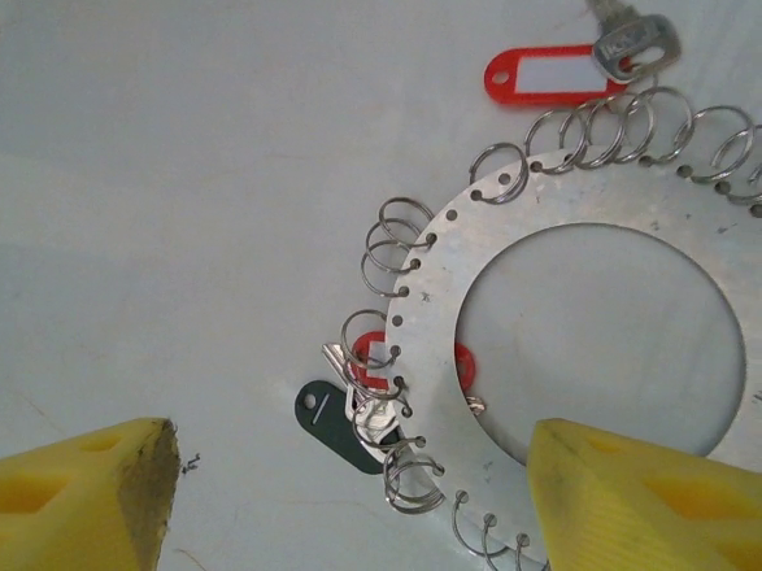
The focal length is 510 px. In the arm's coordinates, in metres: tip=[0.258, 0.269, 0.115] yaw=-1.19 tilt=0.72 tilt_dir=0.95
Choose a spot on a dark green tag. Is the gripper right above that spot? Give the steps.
Dark green tag: pixel (327, 422)
Going straight down, the gripper lands at: (472, 382)
Offset right in the picture ≈ -0.059 m
Offset up in the picture ≈ -0.019 m
Picture right, in the arm's axes = (cos(yaw), sin(yaw)) = (cos(-1.19), sin(-1.19)) = (0.372, -0.928)
Picture up, in the arm's axes = (-sin(yaw), cos(yaw)) = (0.928, 0.372)
Move = offset right · picture right + offset up · picture up = -0.059 · (0.372, -0.928) + (-0.019) · (0.928, 0.372) = (-0.040, 0.048) m
New position = tip + move = (0.258, 0.269) + (-0.040, 0.048) = (0.218, 0.317) m
Distance to move = √((-0.040)² + 0.048²) = 0.062 m
Lined up (within 0.02 m)? 0.062 ≥ 0.02, so no
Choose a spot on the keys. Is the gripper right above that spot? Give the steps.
Keys: pixel (626, 36)
Going straight down, the gripper lands at: (472, 382)
Offset right in the picture ≈ 0.056 m
Offset up in the picture ≈ 0.119 m
Picture right, in the arm's axes = (cos(yaw), sin(yaw)) = (cos(-1.19), sin(-1.19)) = (0.372, -0.928)
Picture up, in the arm's axes = (-sin(yaw), cos(yaw)) = (0.928, 0.372)
Move = offset right · picture right + offset up · picture up = 0.056 · (0.372, -0.928) + 0.119 · (0.928, 0.372) = (0.131, -0.008) m
New position = tip + move = (0.258, 0.269) + (0.131, -0.008) = (0.389, 0.261) m
Distance to move = √(0.131² + (-0.008)²) = 0.131 m
Lined up (within 0.02 m)? 0.131 ≥ 0.02, so no
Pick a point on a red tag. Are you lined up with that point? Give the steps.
Red tag: pixel (551, 75)
Going straight down, the gripper lands at: (472, 382)
Offset right in the picture ≈ 0.032 m
Offset up in the picture ≈ 0.111 m
Picture right, in the arm's axes = (cos(yaw), sin(yaw)) = (cos(-1.19), sin(-1.19)) = (0.372, -0.928)
Picture up, in the arm's axes = (-sin(yaw), cos(yaw)) = (0.928, 0.372)
Move = offset right · picture right + offset up · picture up = 0.032 · (0.372, -0.928) + 0.111 · (0.928, 0.372) = (0.115, 0.012) m
New position = tip + move = (0.258, 0.269) + (0.115, 0.012) = (0.373, 0.281) m
Distance to move = √(0.115² + 0.012²) = 0.116 m
Lined up (within 0.02 m)? 0.116 ≥ 0.02, so no
